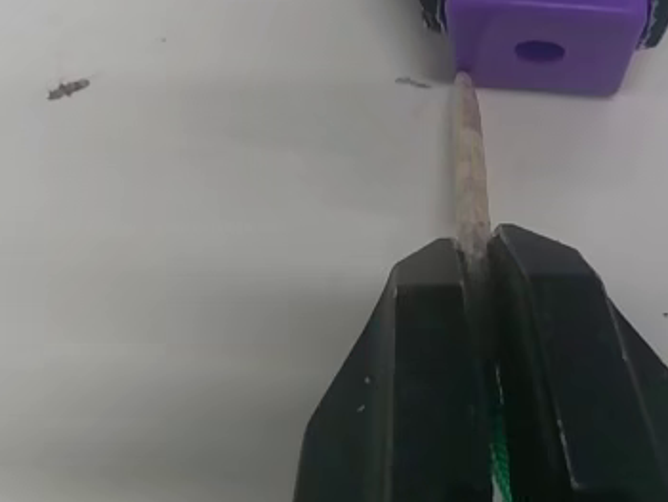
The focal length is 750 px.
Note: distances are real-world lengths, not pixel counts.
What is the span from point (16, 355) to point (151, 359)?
23mm

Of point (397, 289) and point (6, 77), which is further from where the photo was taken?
point (6, 77)

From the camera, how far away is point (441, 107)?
0.126m

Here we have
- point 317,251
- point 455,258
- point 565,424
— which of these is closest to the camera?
point 565,424

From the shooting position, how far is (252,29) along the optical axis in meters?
0.136

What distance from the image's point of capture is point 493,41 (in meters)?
0.109

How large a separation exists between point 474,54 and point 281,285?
0.047m

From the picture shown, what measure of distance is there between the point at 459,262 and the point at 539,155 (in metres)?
0.041

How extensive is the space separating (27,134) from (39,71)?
0.013 metres

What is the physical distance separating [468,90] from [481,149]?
0.010 metres

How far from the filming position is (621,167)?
0.119 m

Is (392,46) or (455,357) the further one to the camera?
(392,46)

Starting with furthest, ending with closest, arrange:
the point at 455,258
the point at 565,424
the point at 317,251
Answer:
the point at 317,251, the point at 455,258, the point at 565,424

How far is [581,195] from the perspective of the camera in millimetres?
119

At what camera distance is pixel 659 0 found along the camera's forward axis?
99 mm

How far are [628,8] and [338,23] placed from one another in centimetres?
5.4

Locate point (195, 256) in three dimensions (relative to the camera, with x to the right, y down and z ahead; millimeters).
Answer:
(-22, 1, 125)

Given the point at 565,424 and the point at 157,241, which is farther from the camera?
the point at 157,241

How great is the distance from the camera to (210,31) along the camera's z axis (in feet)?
0.451

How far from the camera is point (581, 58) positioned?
108mm

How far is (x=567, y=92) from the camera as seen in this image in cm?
11.9

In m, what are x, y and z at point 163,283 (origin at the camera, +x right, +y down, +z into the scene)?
(-0.027, 0.005, 0.125)

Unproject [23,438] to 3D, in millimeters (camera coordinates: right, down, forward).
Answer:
(-47, 28, 123)
